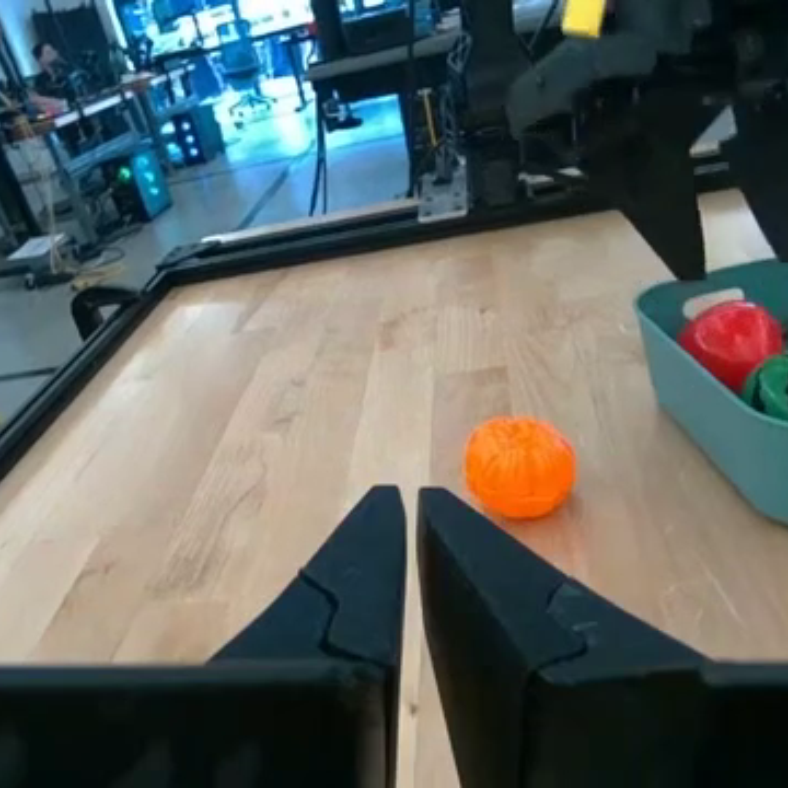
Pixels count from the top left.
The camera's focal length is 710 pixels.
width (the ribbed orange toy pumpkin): 5.1 cm
